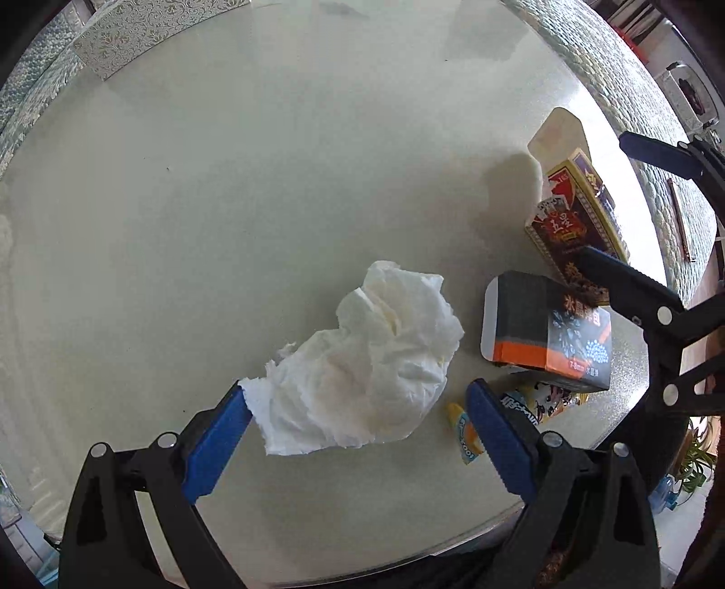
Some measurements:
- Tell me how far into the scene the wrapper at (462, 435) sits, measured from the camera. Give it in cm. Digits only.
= 12.9
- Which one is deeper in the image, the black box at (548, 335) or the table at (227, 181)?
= table
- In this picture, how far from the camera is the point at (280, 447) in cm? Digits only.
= 10.1
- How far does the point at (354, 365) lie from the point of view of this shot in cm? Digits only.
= 10.8
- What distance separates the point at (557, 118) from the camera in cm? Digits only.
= 10.0
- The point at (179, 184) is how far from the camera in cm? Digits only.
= 13.3
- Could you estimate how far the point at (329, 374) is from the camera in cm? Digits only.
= 11.0
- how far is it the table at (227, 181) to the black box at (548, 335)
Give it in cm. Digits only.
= 18.8
